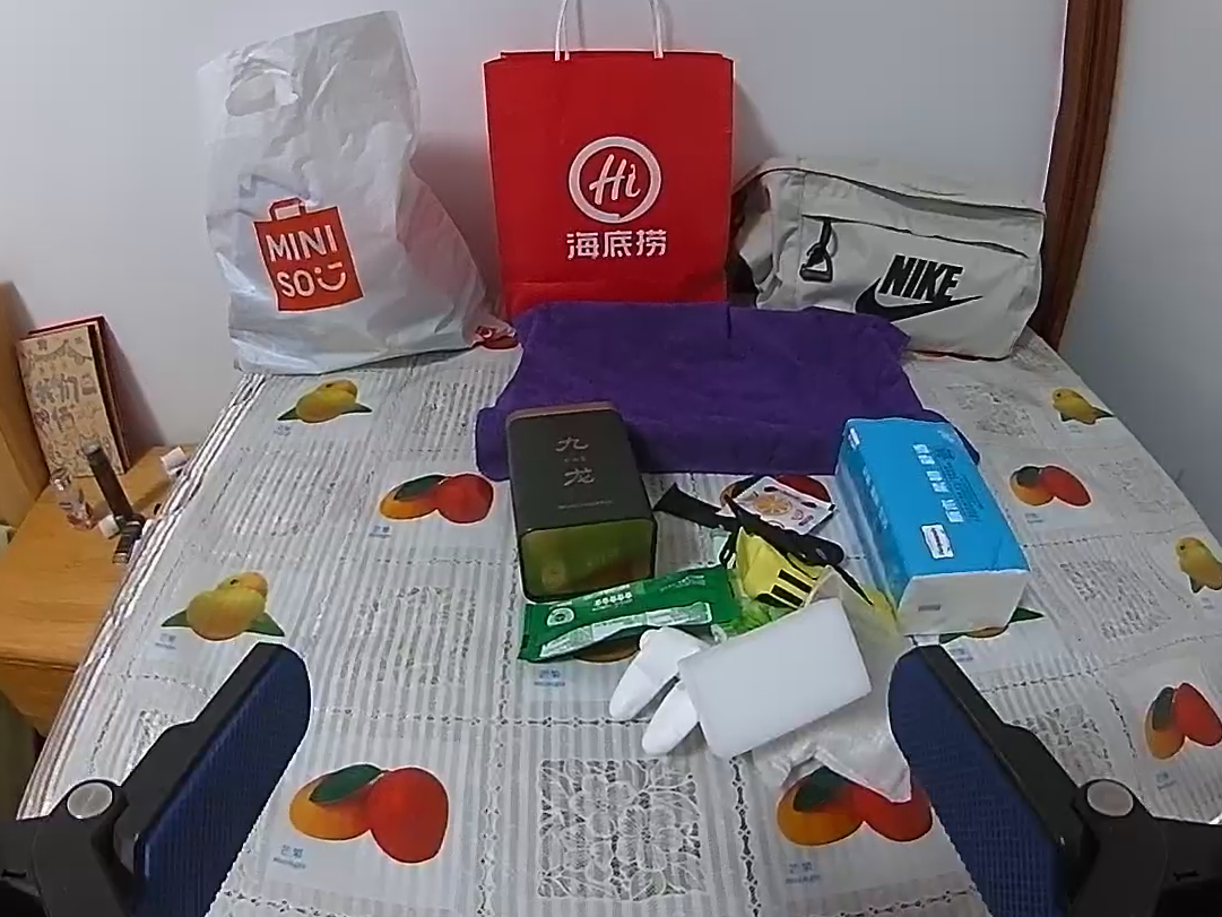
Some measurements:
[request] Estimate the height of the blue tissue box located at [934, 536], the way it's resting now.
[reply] 6.0cm
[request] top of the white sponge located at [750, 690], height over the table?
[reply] 7.6cm
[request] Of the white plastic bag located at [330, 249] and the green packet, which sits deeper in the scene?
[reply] The white plastic bag
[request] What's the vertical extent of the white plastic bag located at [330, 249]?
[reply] 30.8cm
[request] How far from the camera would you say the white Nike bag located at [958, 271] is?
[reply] 63.0cm
